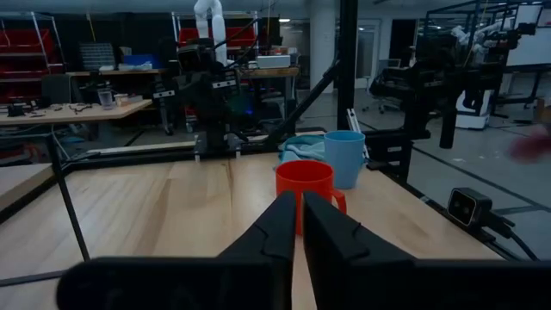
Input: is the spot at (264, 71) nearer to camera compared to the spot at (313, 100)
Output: no
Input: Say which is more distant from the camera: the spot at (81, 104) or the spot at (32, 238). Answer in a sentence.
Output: When the spot at (81, 104) and the spot at (32, 238) are compared by camera distance, the farther is the spot at (81, 104).
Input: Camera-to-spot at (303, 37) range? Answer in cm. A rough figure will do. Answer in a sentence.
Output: Seen from the camera, the spot at (303, 37) lies at a depth of 432 cm.
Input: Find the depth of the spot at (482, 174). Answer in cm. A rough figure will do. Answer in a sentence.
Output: The z-distance from the camera to the spot at (482, 174) is 248 cm.
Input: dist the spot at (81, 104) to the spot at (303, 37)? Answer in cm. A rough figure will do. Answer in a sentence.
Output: The distance separating the spot at (81, 104) and the spot at (303, 37) is roughly 325 cm.
